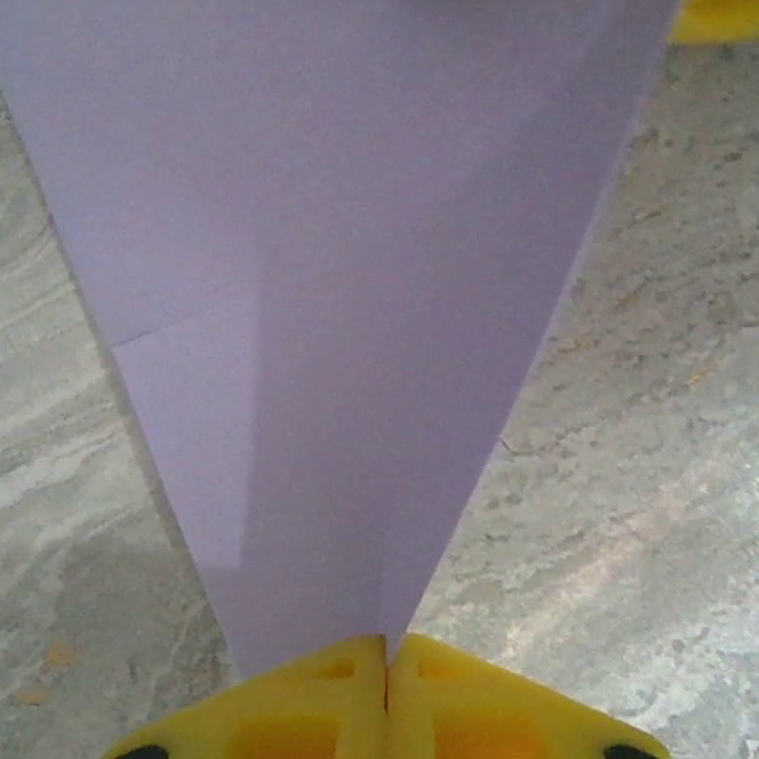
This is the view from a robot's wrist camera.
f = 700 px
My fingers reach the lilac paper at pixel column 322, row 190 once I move 9 millimetres left, 57 millimetres up and 41 millimetres forward.
